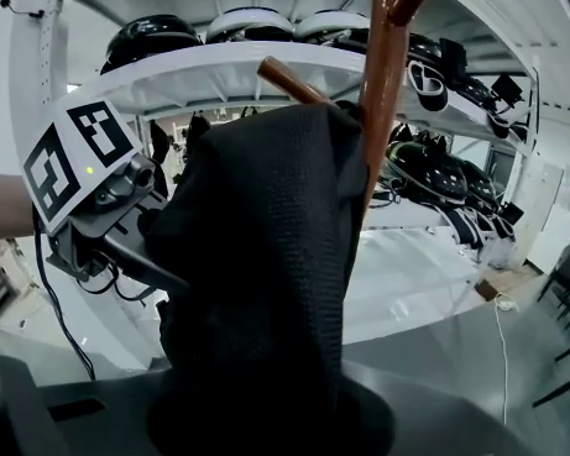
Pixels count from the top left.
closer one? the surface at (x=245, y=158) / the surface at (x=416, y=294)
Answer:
the surface at (x=245, y=158)
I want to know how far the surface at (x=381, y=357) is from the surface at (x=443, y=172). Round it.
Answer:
98 centimetres
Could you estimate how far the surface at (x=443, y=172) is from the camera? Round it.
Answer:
66 centimetres
